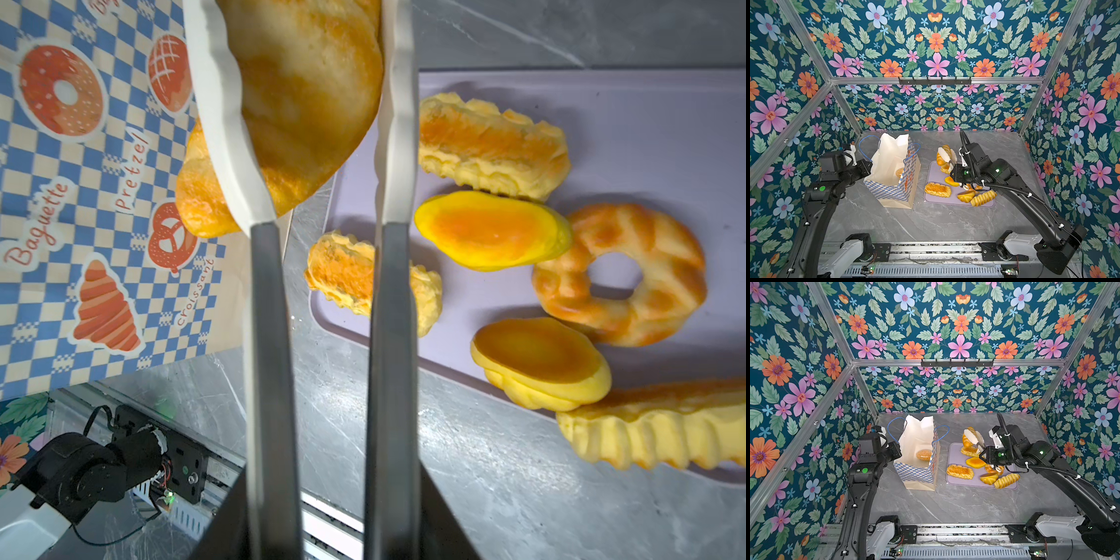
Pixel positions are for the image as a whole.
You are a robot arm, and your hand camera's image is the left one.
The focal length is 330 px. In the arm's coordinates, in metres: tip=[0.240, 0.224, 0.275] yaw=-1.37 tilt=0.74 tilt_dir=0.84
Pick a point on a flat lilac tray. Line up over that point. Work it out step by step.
Flat lilac tray: at (684, 136)
Where the gripper would land: (459, 352)
Error right in the image ≈ 0.171 m
Error up in the image ≈ 0.160 m
Image right, in the arm's axes = (cos(yaw), sin(yaw)) = (cos(-1.37), sin(-1.37)) = (0.199, -0.980)
Image up, in the arm's axes = (-sin(yaw), cos(yaw)) = (0.980, 0.199)
Move = error right × image right + error up × image up = 0.171 × (0.199, -0.980) + 0.160 × (0.980, 0.199) = (0.191, -0.136) m
New position = tip + move = (0.240, 0.224) + (0.191, -0.136) = (0.431, 0.088) m
Distance to move = √(0.191² + (-0.136)²) = 0.234 m
Lined up before moving (within 0.02 m)? 0.234 ≥ 0.02, so no
